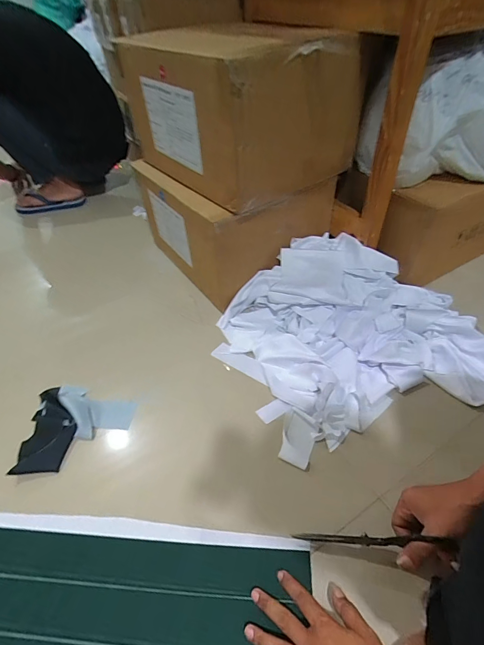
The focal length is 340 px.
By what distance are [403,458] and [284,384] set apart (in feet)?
0.80

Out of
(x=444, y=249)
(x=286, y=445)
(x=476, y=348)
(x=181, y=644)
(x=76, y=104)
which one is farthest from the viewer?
(x=76, y=104)

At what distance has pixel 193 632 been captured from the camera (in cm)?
44.6

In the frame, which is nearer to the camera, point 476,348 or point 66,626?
point 66,626

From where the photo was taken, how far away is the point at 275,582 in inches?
18.73

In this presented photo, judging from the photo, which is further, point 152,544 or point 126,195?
point 126,195

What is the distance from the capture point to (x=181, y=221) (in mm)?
798

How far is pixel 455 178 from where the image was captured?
75.2cm

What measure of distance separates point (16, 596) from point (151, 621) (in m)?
0.20

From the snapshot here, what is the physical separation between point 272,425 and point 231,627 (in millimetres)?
291

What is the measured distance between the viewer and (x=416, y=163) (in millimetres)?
682

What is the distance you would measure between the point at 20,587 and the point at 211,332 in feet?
1.80

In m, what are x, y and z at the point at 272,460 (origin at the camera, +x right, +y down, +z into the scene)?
(0.053, 0.245, 0.599)

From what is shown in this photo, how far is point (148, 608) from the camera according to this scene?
0.47 metres

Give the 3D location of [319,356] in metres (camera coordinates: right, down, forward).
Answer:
(0.161, 0.072, 0.705)

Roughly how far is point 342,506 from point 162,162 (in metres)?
0.81

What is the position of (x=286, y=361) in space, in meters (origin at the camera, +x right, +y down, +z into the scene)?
(0.095, 0.084, 0.721)

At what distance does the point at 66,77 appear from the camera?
42.15 inches

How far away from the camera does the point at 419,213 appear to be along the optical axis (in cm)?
71.1

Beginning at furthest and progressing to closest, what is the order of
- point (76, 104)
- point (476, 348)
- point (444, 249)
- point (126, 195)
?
point (126, 195) → point (76, 104) → point (444, 249) → point (476, 348)

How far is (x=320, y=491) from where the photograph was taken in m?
0.56

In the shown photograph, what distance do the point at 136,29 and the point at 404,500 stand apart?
113.1cm

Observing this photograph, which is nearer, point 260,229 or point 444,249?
point 260,229
